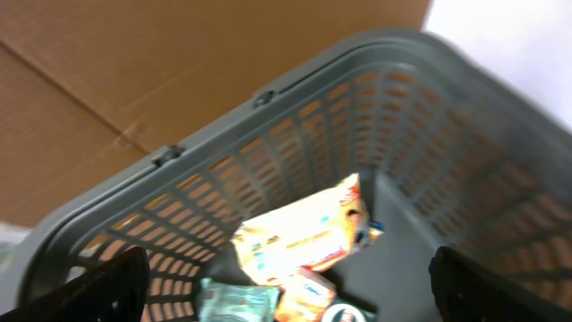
Prompt: More than 4.3 cm between the camera and the spot at (442, 291)?
Response: yes

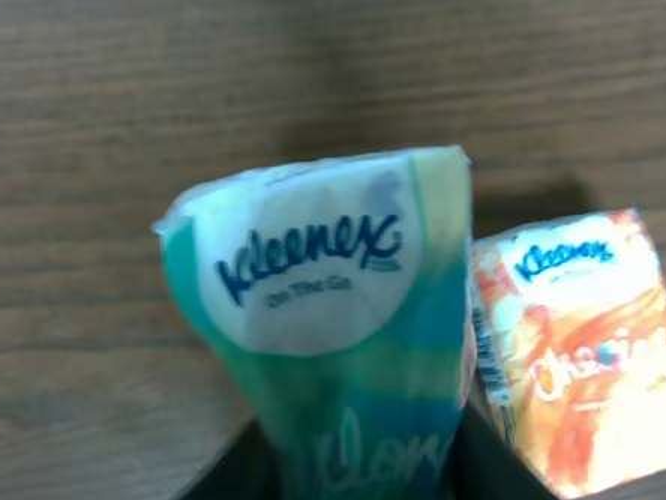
Prompt: More than 12 cm between the camera and the spot at (180, 126)?
Response: yes

